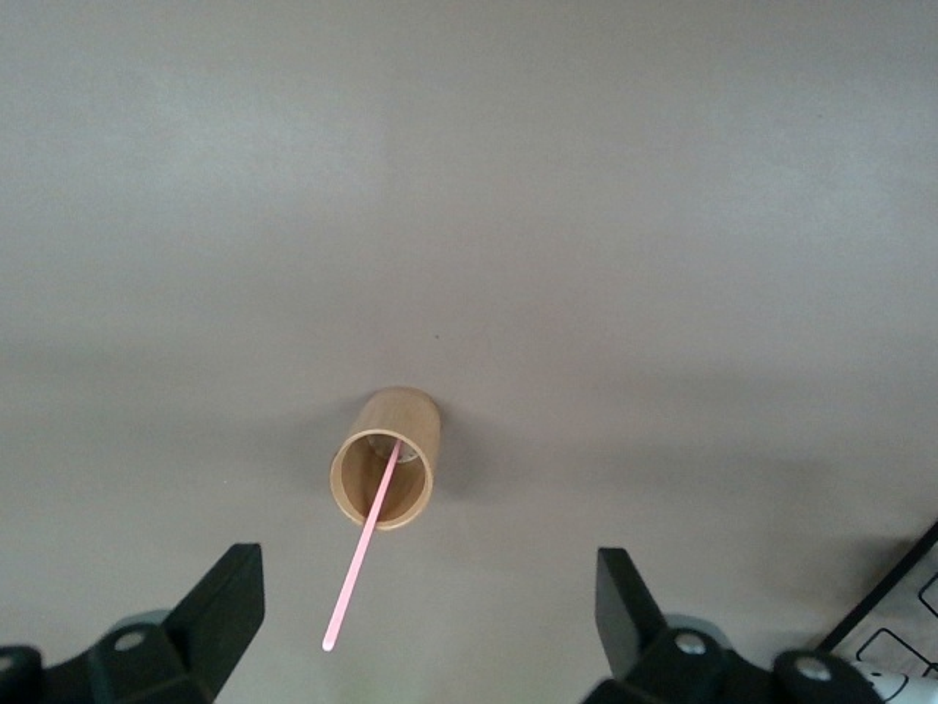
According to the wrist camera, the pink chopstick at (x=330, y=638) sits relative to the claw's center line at 5.8 in down.
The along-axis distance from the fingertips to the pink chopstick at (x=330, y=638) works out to 7.4 in.
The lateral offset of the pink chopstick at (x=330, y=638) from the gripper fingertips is 3.1 in to the left.
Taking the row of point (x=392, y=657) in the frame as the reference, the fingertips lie above it.
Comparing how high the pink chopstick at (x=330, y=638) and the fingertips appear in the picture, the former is lower.
